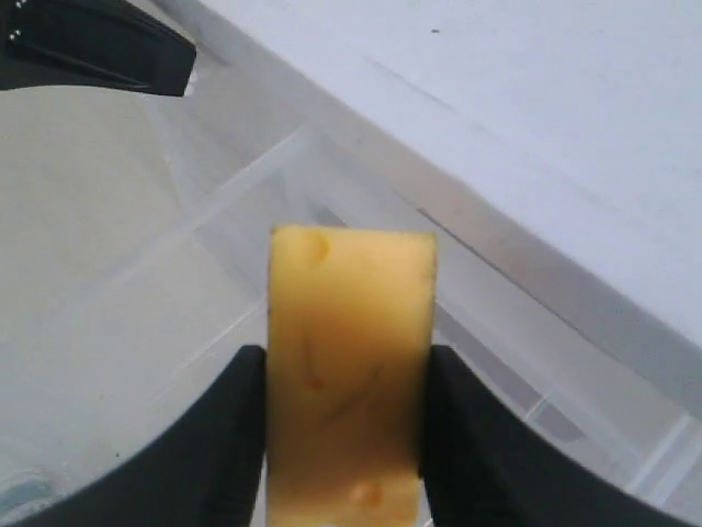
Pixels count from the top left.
real distance the point at (613, 247) to the point at (222, 467): 3 inches
deeper object, the point at (563, 123) vs the point at (222, 467): the point at (563, 123)
the point at (208, 430) distance from viewpoint: 3 inches
